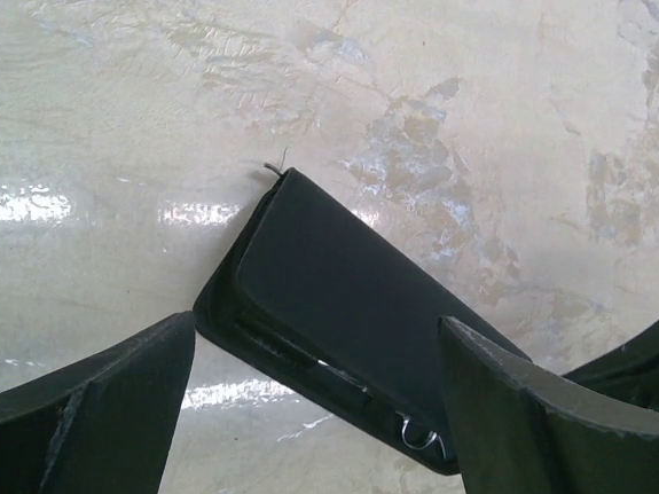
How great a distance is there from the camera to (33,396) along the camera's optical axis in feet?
0.261

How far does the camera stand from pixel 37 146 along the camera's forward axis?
223 millimetres

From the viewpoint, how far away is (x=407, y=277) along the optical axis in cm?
28.1

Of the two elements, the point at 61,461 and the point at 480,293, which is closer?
the point at 61,461

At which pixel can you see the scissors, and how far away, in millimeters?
(422,437), 292 millimeters

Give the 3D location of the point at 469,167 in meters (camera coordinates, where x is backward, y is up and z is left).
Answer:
(-0.327, 0.058, -0.103)

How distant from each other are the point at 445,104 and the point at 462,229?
9.1 cm

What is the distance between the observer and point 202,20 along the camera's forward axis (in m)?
0.258

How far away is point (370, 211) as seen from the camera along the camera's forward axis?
29.4 cm

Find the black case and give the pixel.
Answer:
[343, 283]

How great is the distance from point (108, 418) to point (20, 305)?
6.51 inches

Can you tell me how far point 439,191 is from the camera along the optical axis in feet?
1.036

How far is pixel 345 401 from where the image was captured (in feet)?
0.899

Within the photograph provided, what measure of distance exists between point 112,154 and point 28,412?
0.194 metres

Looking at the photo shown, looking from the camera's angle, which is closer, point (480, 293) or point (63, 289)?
point (63, 289)

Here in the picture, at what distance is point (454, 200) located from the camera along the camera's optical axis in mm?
321

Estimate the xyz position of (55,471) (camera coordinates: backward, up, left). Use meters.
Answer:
(-0.074, -0.037, 0.045)

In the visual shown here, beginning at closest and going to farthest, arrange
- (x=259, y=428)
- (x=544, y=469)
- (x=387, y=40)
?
(x=544, y=469), (x=259, y=428), (x=387, y=40)

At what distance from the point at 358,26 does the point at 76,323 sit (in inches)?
9.71
